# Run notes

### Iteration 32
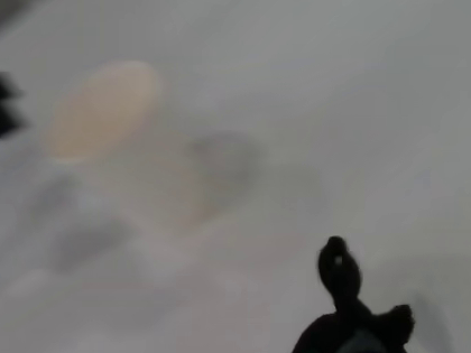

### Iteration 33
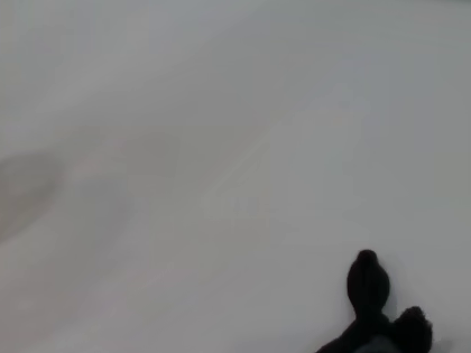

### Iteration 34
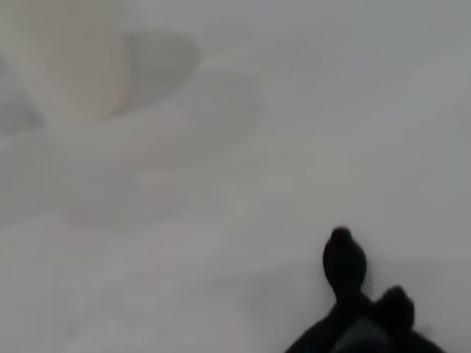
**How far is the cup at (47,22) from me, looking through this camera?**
~0.287 metres

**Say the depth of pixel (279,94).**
~0.350 metres

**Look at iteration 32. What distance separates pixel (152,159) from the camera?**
~0.349 metres

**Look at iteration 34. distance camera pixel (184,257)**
~0.284 metres

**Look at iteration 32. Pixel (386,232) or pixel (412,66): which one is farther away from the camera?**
Pixel (412,66)

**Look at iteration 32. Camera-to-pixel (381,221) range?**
~0.350 metres

